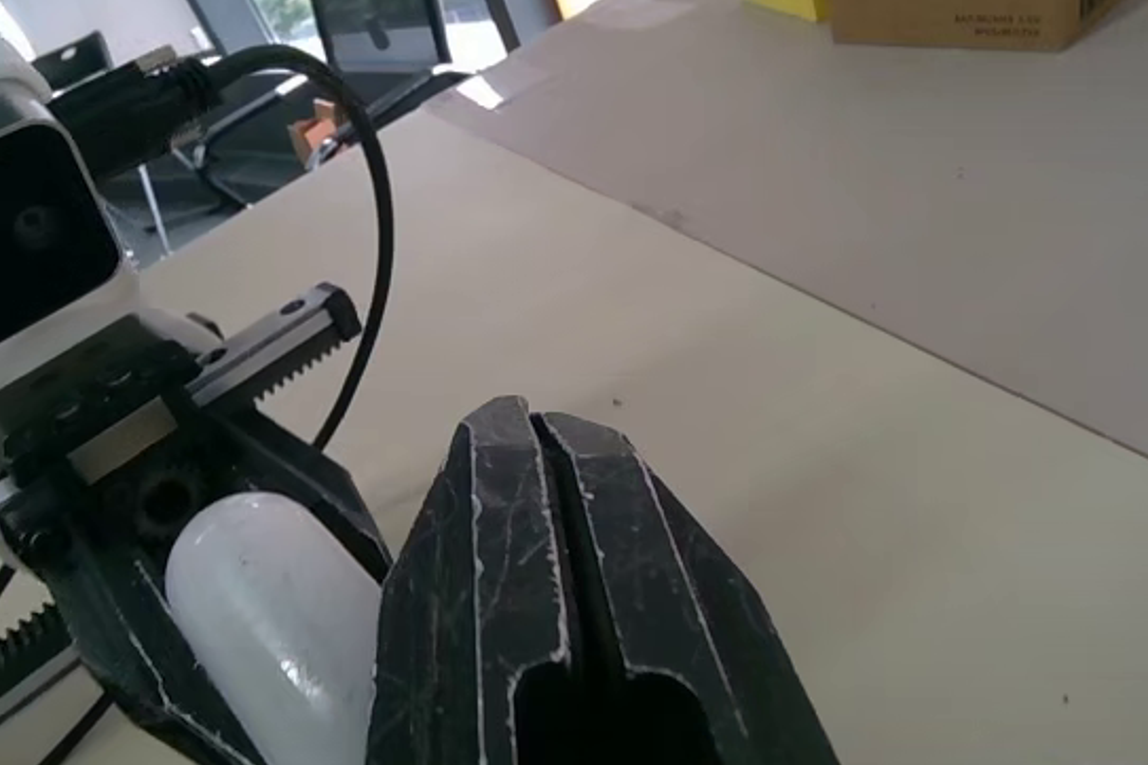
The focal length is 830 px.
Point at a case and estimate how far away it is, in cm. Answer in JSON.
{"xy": [278, 628], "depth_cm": 8.6}
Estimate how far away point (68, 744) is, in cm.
29.8
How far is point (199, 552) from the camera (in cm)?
9.4
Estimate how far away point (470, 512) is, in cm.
7.2
